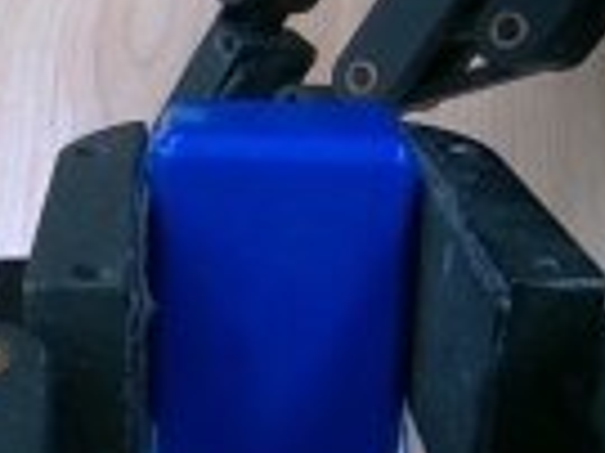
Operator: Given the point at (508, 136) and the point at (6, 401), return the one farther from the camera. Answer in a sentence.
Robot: Comparing the point at (6, 401) and the point at (508, 136), the more distant object is the point at (508, 136).
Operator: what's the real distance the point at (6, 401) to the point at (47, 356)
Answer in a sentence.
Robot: The point at (6, 401) and the point at (47, 356) sit about 0.005 m from each other.
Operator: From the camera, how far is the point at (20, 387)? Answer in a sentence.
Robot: The point at (20, 387) appears at a camera distance of 0.067 m.
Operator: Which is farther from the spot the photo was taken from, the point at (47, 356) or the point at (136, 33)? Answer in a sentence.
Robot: Ranking the point at (47, 356) and the point at (136, 33) by depth, the farther comes out as the point at (136, 33).
